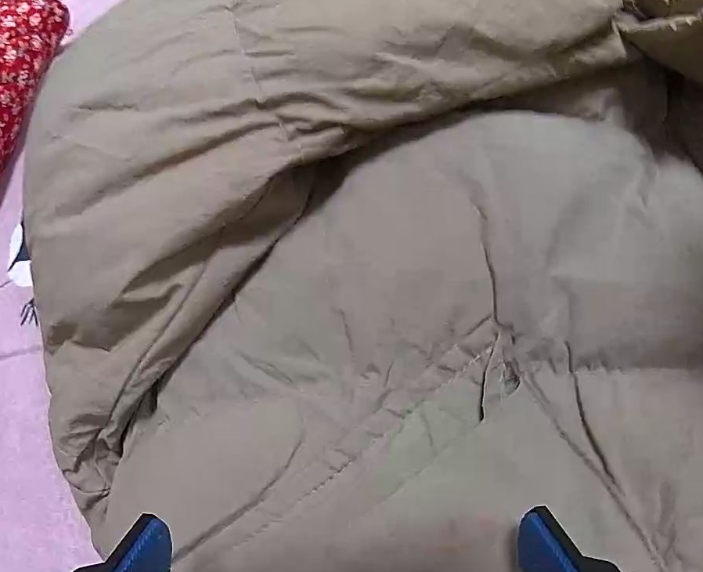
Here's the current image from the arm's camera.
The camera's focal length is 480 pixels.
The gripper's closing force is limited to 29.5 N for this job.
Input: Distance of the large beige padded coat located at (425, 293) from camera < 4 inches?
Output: no
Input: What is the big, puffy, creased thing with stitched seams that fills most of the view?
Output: It looks like a padded coat or jacket.
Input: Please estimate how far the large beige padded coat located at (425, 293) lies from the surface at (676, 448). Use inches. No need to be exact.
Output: ~4 inches
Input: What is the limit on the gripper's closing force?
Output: The gripper's closing force is limited to 29.5 N.
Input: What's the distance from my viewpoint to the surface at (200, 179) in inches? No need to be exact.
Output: ~6 inches
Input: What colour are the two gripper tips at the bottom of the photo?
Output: Blue and black
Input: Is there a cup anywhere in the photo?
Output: No, there isn't.
